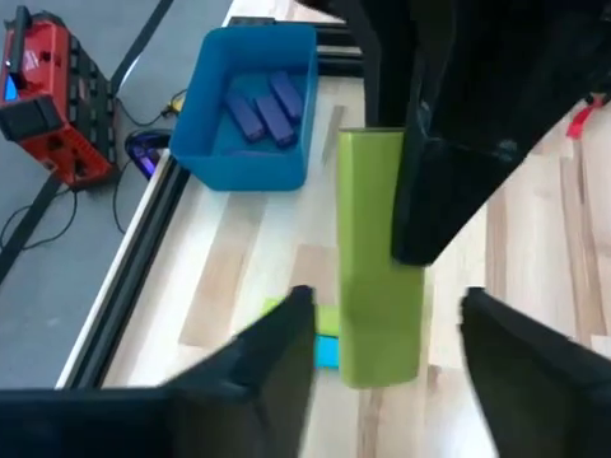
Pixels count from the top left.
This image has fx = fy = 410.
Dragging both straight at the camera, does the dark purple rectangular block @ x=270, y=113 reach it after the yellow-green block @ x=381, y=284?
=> yes
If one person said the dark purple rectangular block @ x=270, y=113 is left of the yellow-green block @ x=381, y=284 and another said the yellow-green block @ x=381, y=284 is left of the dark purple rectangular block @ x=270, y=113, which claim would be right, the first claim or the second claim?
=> the first claim
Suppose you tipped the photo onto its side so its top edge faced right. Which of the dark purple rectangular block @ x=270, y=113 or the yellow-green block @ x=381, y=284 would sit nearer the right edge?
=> the dark purple rectangular block
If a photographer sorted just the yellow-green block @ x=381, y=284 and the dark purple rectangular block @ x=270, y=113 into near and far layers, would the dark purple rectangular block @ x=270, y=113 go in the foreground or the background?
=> the background
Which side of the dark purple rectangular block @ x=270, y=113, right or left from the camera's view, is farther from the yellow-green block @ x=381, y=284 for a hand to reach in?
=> left
